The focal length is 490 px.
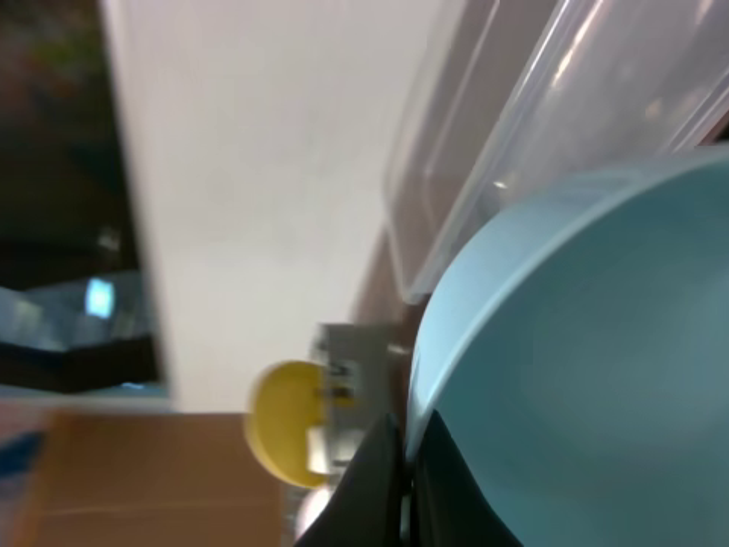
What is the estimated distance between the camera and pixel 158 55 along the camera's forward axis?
0.557m

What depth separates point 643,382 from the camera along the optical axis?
0.141 metres

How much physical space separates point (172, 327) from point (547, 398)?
93.1 centimetres

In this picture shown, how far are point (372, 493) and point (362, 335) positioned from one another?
2.056 feet

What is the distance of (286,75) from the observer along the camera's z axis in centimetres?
57.9

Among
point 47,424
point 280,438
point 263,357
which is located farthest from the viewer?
point 47,424

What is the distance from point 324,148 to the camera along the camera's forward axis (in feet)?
2.175

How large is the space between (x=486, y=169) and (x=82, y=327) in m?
1.180

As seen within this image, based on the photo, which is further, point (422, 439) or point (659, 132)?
point (659, 132)

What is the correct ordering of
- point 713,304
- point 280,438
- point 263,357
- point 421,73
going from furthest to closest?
point 263,357, point 280,438, point 421,73, point 713,304

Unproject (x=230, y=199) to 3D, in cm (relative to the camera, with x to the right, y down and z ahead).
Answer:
(-19.3, -10.7, 72.6)

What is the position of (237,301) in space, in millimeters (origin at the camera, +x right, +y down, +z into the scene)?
(-230, 51, 919)

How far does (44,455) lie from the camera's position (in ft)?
3.775

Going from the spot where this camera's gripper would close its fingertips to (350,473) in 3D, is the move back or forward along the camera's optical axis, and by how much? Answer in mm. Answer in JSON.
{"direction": "back", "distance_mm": 26}

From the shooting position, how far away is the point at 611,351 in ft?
0.456

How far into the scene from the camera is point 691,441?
0.460 ft

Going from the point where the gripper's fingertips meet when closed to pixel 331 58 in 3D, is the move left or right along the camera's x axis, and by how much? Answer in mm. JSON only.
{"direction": "left", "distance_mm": 43}

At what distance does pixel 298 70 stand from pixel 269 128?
0.090 m

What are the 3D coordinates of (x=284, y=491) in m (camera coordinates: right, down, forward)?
(-0.189, 0.521, 1.191)

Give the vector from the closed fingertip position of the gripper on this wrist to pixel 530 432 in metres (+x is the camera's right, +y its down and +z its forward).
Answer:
(0.043, 0.013, 0.049)

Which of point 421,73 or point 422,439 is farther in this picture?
point 421,73

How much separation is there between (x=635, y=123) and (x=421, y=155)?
0.157m

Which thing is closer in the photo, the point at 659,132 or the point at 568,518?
the point at 568,518

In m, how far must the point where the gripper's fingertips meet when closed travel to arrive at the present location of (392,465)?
0.024

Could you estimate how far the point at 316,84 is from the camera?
0.589 meters

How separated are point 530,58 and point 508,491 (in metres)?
0.273

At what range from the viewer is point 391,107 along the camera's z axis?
0.617m
